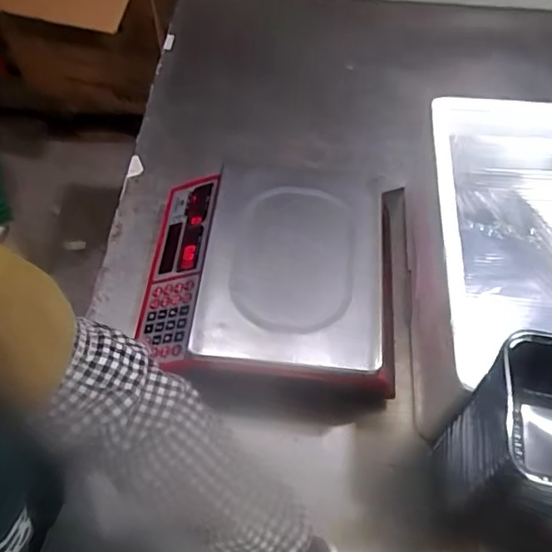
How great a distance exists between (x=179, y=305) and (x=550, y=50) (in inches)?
38.72

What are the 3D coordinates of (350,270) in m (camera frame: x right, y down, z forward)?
(0.094, -0.007, 0.693)

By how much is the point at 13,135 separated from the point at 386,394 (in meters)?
2.051

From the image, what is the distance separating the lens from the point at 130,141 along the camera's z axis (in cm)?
213.1

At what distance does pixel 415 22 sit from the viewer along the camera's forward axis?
1.140 m

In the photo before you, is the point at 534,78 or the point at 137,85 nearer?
the point at 534,78

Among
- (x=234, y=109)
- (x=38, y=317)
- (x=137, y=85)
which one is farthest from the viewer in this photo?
(x=137, y=85)

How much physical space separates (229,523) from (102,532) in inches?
10.28

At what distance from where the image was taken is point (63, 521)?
616 millimetres

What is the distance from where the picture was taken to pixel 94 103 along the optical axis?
6.784 ft

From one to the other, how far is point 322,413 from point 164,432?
0.312m

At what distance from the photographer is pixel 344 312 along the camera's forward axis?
66.2cm

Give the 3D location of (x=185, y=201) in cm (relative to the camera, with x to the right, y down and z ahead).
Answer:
(-13.4, -11.1, 81.8)

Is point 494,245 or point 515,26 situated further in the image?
point 515,26

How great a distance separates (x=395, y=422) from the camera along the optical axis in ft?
2.316

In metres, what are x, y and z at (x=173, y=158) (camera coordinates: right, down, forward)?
(-0.169, -0.194, 0.908)

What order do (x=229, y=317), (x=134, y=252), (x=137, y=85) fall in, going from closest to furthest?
1. (x=229, y=317)
2. (x=134, y=252)
3. (x=137, y=85)

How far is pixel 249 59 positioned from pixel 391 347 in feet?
2.569

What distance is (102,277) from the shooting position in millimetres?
810

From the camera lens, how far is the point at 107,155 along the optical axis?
2160 mm

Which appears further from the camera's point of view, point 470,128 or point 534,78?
point 534,78

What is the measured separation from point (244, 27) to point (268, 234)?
703mm

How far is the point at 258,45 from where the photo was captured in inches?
47.79
